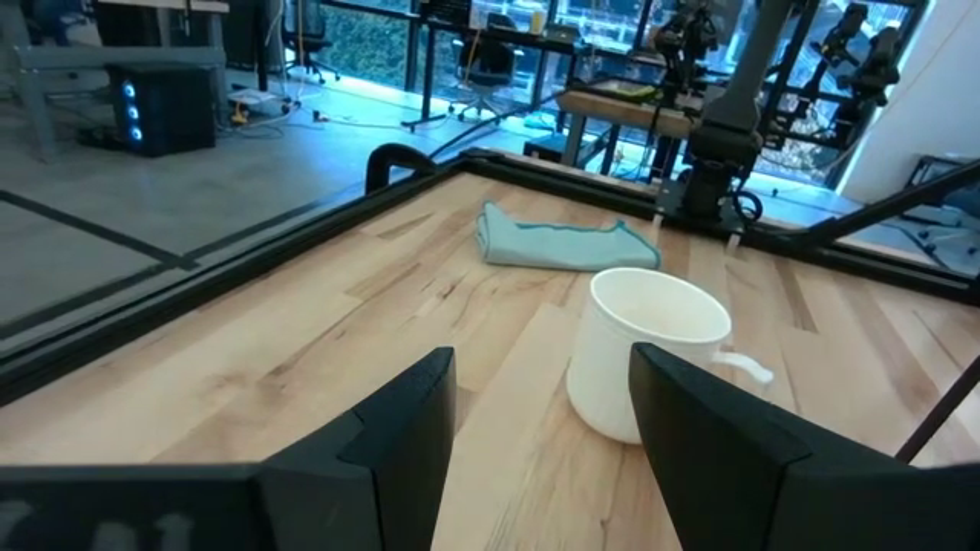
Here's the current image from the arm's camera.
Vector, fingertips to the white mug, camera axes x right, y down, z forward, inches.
(3.6, -0.1, 8.8)
